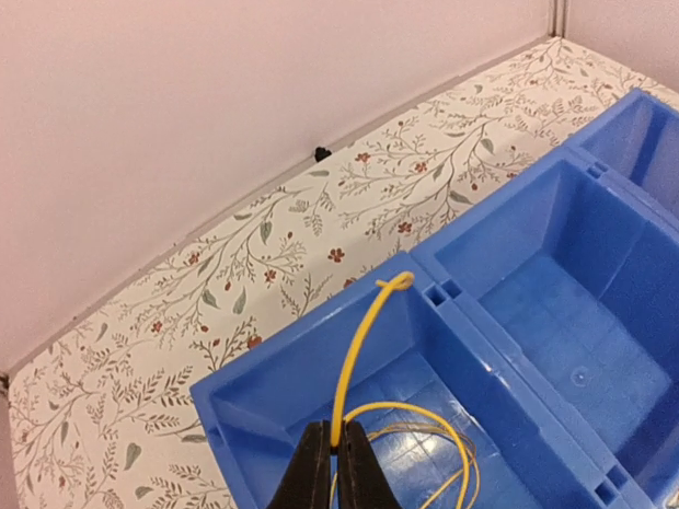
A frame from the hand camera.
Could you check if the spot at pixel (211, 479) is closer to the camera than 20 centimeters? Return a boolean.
False
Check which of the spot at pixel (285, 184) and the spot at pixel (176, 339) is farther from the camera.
spot at pixel (285, 184)
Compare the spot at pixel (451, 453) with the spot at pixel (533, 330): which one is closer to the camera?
spot at pixel (451, 453)
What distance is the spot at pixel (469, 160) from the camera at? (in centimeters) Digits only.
40.6
